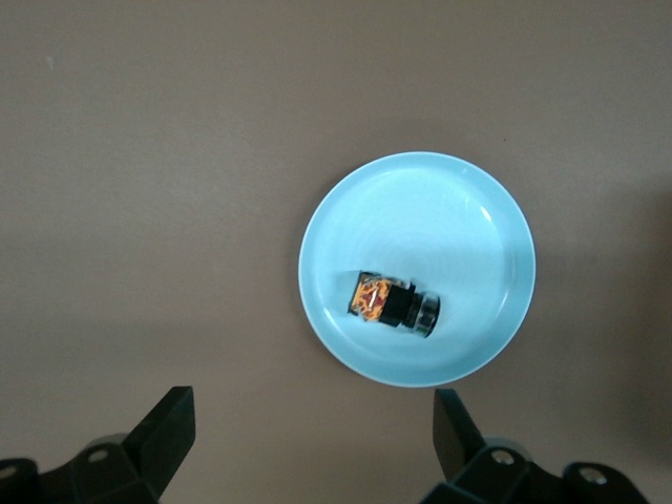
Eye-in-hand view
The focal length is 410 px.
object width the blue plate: 0.187 meters
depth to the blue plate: 0.330 meters
